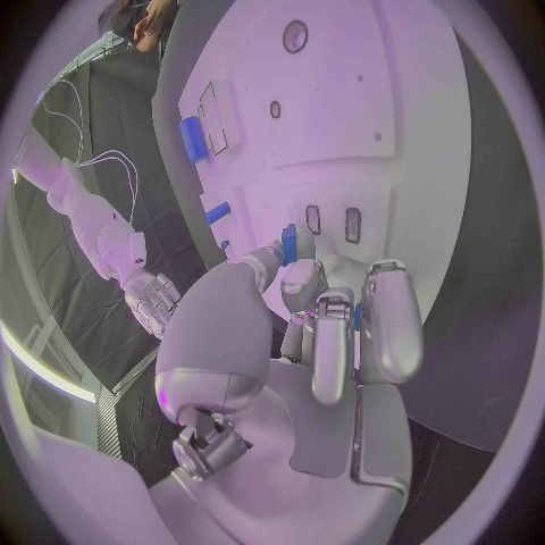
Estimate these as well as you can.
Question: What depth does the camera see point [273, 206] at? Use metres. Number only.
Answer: 0.167

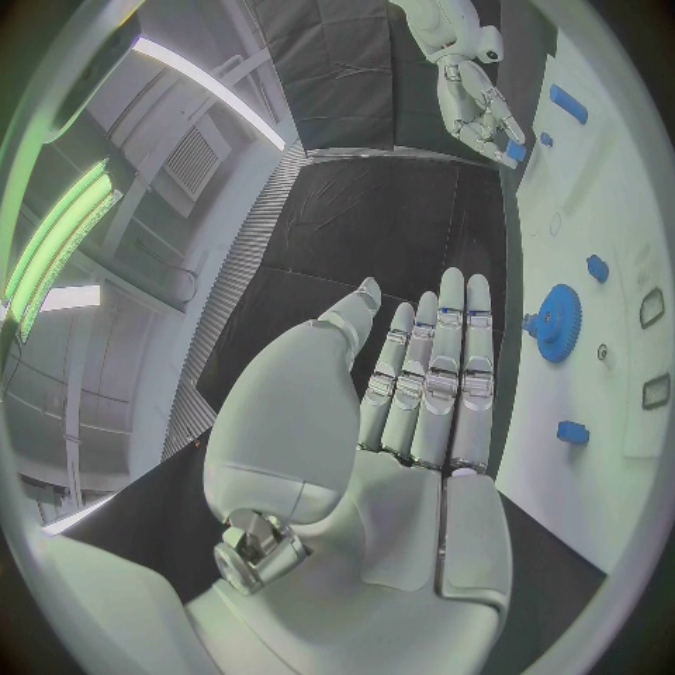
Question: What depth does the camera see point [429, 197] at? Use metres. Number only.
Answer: 0.751

